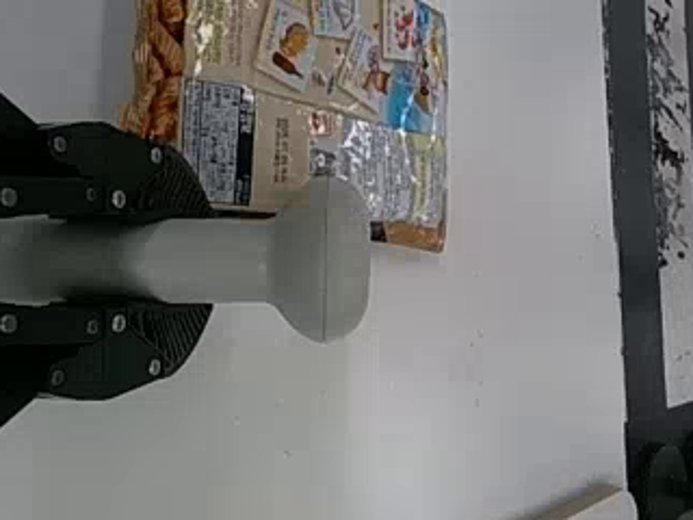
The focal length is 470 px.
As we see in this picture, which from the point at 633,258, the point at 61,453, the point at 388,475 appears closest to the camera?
the point at 61,453

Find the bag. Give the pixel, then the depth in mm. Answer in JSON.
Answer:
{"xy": [317, 107], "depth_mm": 262}

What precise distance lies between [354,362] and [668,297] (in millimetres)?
2256

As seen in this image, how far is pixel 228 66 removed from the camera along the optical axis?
235 millimetres

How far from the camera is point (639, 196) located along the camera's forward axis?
1978mm

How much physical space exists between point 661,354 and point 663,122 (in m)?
1.066

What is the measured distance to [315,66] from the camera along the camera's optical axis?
0.259 metres

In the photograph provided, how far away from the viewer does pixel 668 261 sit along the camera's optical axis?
207.3cm

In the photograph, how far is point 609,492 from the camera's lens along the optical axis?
43.6 cm

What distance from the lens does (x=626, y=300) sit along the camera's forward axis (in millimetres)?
1873

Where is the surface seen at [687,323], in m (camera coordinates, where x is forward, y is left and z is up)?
(2.135, -1.593, -0.298)

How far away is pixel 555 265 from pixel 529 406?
0.430 feet

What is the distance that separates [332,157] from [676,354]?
238.1cm

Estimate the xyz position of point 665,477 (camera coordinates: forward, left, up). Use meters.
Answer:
(1.868, -1.303, -0.889)

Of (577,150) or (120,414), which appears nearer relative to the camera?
(120,414)

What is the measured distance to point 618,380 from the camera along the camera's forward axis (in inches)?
18.78

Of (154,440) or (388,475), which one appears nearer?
(154,440)

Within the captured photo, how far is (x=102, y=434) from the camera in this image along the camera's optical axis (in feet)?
0.773

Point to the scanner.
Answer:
(321, 261)
